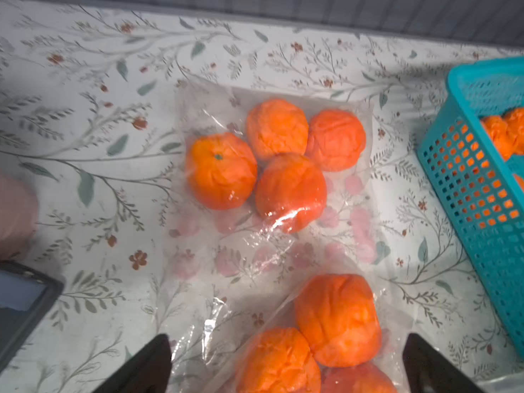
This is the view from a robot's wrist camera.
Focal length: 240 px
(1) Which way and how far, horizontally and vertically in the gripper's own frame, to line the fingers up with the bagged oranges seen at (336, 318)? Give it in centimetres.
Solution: You'd move 3.7 centimetres to the right and 5.9 centimetres down.
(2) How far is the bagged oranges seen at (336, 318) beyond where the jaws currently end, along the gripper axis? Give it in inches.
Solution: About 2.4 inches, forward only.
